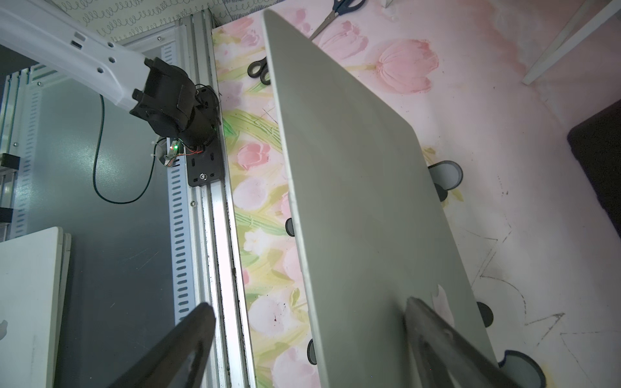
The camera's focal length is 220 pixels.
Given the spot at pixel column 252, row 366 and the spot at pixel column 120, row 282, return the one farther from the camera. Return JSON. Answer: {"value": "spot at pixel column 120, row 282"}
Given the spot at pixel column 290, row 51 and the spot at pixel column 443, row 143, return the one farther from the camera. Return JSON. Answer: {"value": "spot at pixel column 443, row 143"}
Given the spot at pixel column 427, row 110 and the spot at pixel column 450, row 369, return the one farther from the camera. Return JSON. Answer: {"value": "spot at pixel column 427, row 110"}
